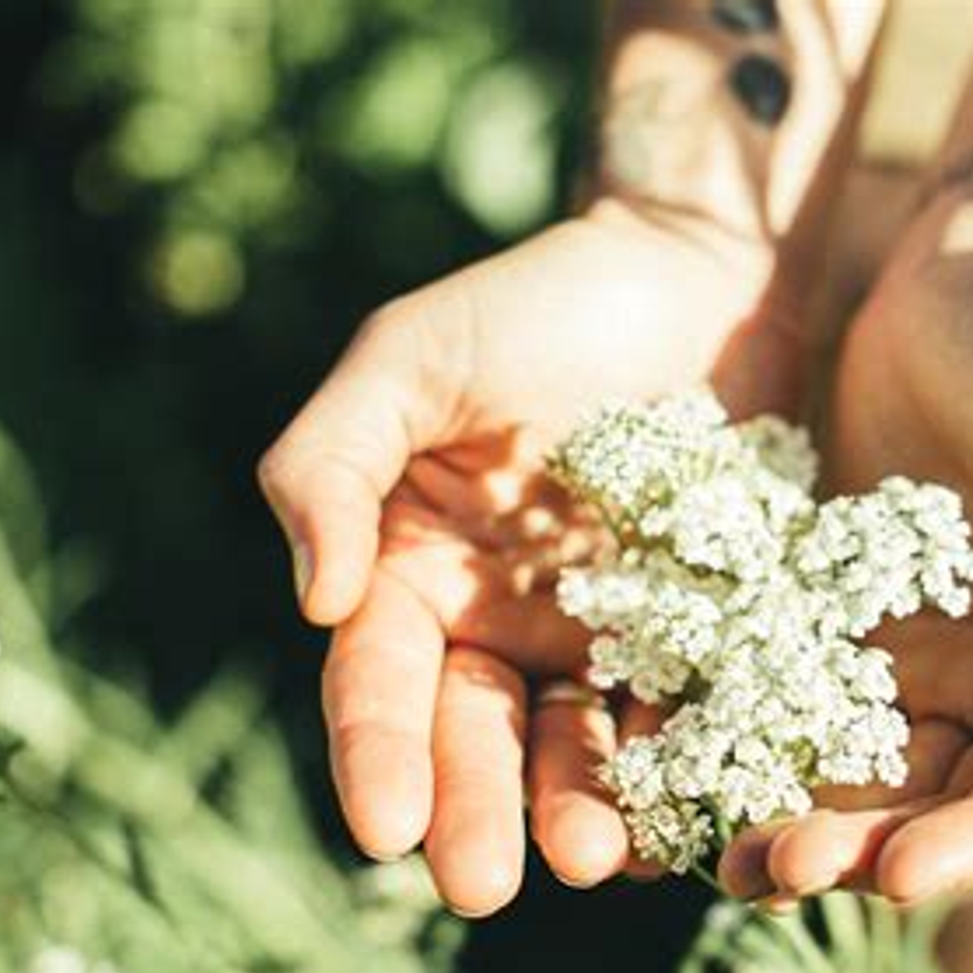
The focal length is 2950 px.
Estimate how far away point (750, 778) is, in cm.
41.9
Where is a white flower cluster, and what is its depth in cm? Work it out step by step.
Pixel: (747, 614)
Edges: (715, 400), (764, 820)
Span in pixels = √((764 − 715)² + (820 − 400)²) = 423 px
Real span ≈ 6.3 cm
Distance = focal length × real span / span in pixels = 2950 × 6.3 / 423 = 43.9 cm
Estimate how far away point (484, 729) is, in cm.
45.5
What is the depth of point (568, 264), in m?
0.51
